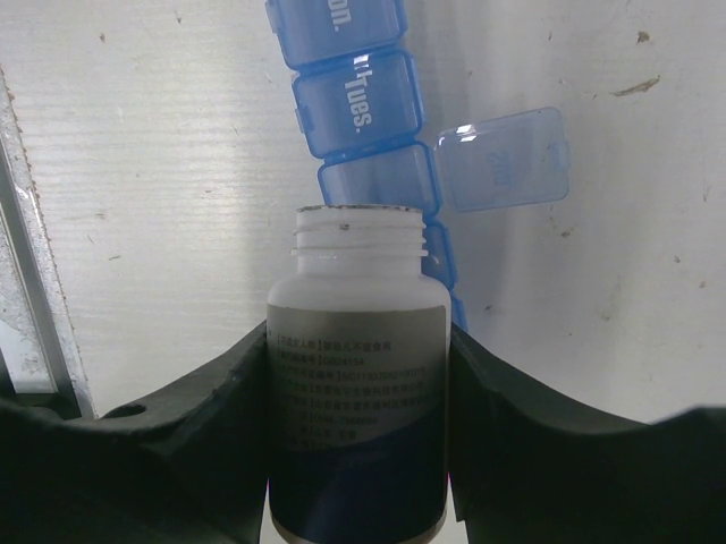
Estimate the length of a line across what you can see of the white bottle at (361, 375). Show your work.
True size ~ 4.4 cm
Edges: (272, 375), (446, 375)
Apparent size = 446 - 272 = 174 px
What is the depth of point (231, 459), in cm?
8.9
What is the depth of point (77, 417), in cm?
21.2
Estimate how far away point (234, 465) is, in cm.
9.0
